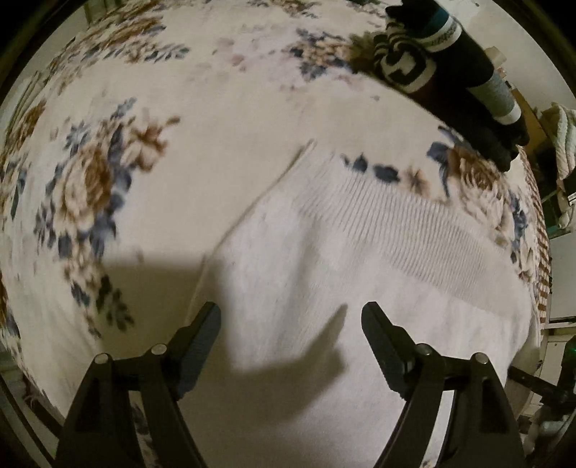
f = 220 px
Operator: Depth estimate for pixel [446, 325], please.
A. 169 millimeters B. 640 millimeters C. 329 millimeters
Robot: A
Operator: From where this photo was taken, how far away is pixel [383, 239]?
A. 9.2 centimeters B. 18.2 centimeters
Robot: B
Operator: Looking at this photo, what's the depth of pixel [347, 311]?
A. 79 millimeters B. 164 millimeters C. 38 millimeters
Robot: B
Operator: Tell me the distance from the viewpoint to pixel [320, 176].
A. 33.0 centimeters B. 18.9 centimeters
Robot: B
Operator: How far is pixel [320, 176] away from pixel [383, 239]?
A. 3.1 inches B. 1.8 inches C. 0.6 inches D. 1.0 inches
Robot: A
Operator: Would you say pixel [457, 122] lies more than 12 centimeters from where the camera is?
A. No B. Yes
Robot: B
